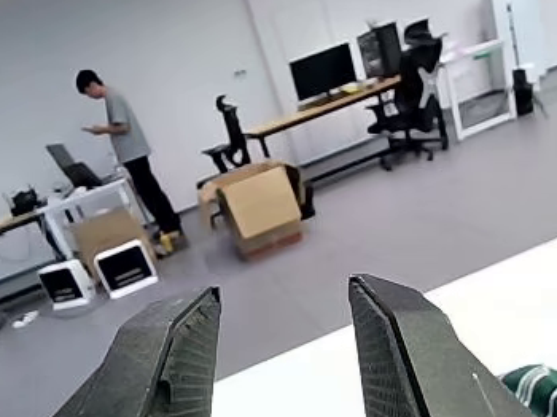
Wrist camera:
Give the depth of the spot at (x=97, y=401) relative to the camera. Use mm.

About 58 millimetres.

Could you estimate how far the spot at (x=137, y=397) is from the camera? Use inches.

About 2.3 inches.

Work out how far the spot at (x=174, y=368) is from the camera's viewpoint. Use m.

About 0.067 metres.

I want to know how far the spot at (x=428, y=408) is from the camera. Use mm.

About 58 millimetres.

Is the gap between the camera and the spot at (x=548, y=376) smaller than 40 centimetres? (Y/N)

Y.

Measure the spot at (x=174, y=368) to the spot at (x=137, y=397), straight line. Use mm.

About 9 millimetres.

